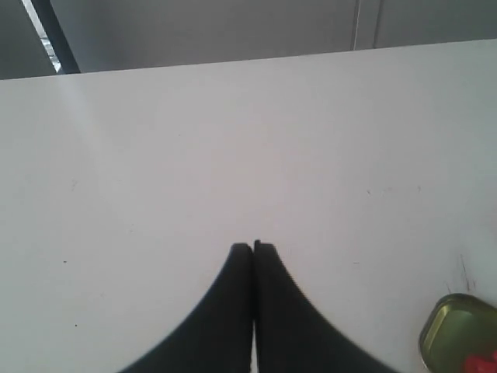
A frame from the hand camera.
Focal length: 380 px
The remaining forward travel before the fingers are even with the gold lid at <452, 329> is 15 cm.
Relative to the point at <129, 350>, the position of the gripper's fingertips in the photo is higher.
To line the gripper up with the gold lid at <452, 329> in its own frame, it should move 17 cm right and 16 cm down.
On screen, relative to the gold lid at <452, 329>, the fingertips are higher.
